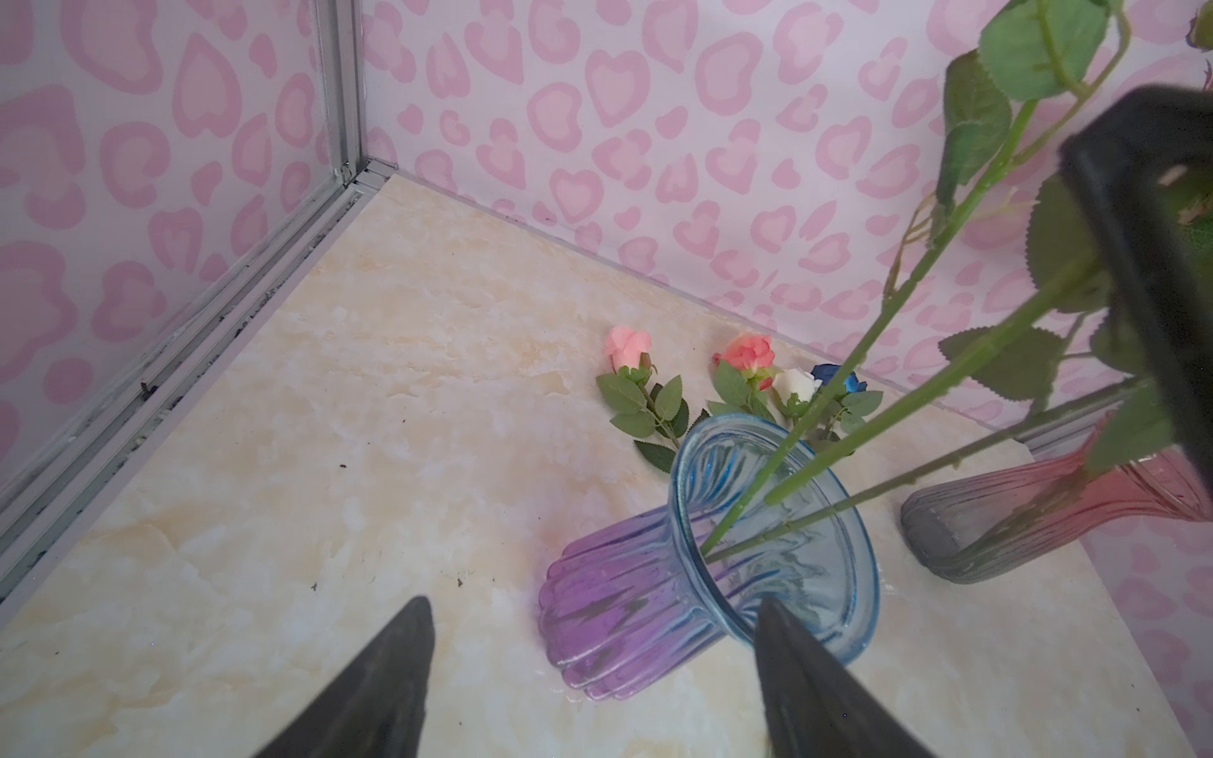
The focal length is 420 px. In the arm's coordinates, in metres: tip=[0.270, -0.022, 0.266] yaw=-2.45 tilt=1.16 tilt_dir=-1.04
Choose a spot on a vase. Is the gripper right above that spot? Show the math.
Vase: at (637, 606)
Spot straight below the gripper: (448, 700)
Offset right in the picture ≈ 0.075 m
Offset up in the picture ≈ 0.033 m
Picture right, in the arm's axes = (cos(yaw), sin(yaw)) = (cos(-2.45), sin(-2.45)) = (-0.770, -0.638)
Picture up, in the arm's axes = (-sin(yaw), cos(yaw)) = (0.638, -0.770)
Move = offset right × picture right + offset up × picture up = 0.075 × (-0.770, -0.638) + 0.033 × (0.638, -0.770) = (-0.037, -0.073) m
New position = tip + move = (0.270, -0.022) + (-0.037, -0.073) = (0.233, -0.095) m
Distance to move = √((-0.037)² + (-0.073)²) = 0.082 m
Lined up (within 0.02 m)? 0.082 ≥ 0.02, so no
